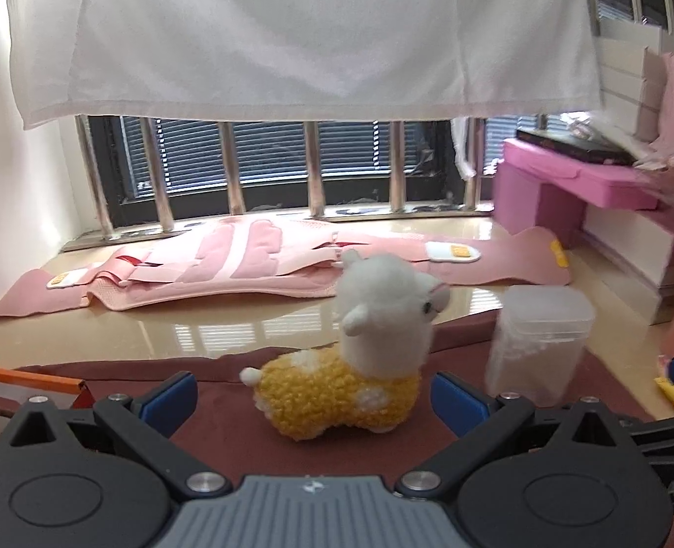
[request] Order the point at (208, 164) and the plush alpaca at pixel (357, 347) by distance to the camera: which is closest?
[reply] The plush alpaca at pixel (357, 347).
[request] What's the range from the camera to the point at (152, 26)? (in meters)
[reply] Approx. 0.383 m.
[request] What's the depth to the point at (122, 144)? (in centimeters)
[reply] Approx. 61.7 cm.
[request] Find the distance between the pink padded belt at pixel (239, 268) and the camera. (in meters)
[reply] Approx. 0.448 m.
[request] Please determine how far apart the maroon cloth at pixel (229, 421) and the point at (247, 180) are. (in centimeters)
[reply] Approx. 52.2 cm.
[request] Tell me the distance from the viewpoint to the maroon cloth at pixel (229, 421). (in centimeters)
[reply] Approx. 23.4 cm.
